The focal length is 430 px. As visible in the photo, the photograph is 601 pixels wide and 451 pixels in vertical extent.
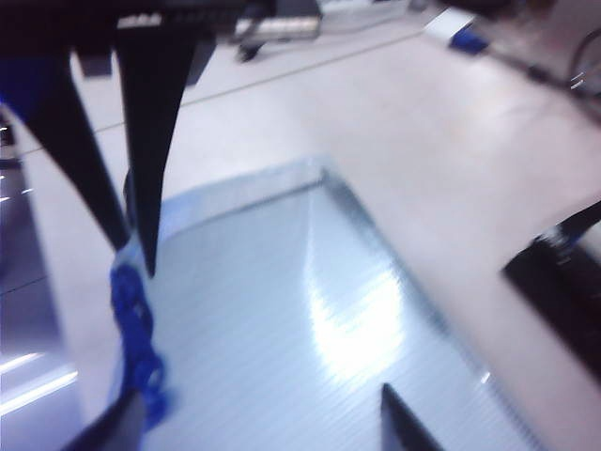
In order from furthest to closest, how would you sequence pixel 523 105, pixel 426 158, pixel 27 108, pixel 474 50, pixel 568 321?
1. pixel 474 50
2. pixel 523 105
3. pixel 426 158
4. pixel 568 321
5. pixel 27 108

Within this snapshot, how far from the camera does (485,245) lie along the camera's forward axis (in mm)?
365

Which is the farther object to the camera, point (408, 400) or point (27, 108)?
point (408, 400)

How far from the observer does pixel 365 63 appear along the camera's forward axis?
0.520m

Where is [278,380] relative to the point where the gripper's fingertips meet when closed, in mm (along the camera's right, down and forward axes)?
(-10, 71, 201)

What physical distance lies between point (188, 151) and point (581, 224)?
1.142 feet

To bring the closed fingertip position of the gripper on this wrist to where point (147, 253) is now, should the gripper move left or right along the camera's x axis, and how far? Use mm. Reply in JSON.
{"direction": "left", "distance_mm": 45}

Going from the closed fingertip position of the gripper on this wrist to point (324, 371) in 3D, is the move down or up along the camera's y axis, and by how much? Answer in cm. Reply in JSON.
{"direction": "down", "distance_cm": 6.6}

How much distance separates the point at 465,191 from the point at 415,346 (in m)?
0.165

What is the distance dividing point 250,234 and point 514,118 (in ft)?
1.027

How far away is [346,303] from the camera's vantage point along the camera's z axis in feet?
1.086

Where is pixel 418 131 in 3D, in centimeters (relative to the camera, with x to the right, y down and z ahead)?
(11.8, -9.8, 45.0)

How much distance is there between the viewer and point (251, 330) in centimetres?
31.8

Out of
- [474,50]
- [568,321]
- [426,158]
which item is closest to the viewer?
[568,321]

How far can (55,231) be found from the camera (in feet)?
1.213

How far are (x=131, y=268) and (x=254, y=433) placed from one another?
0.180 m

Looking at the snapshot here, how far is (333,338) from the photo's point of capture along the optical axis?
31.4 centimetres

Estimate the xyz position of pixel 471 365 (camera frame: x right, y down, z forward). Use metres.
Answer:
(0.117, 0.100, 0.304)

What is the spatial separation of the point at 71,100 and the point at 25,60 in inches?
0.58

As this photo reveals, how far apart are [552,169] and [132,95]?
1.345ft

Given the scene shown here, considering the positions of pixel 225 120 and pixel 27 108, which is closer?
pixel 27 108

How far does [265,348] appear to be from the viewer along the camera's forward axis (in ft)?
1.018

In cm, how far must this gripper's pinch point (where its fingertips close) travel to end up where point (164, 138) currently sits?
8.6

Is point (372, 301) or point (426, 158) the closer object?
point (372, 301)

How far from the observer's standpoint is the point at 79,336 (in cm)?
31.6

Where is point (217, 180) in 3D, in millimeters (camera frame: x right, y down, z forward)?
(-84, -41, 405)

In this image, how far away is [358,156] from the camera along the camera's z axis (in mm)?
427
